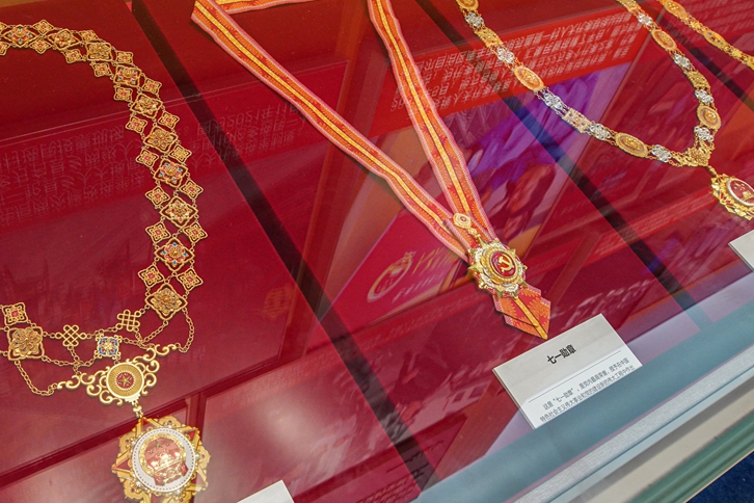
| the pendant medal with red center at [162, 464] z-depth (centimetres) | 67.1 |
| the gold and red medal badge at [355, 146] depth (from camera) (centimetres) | 89.4 |
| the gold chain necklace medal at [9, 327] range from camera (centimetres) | 72.4 |
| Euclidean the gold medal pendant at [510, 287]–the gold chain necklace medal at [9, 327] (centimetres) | 43.2 |
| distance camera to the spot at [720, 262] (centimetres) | 87.7 |
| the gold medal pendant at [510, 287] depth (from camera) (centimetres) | 80.9 |
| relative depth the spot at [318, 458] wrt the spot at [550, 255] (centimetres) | -15.5 |
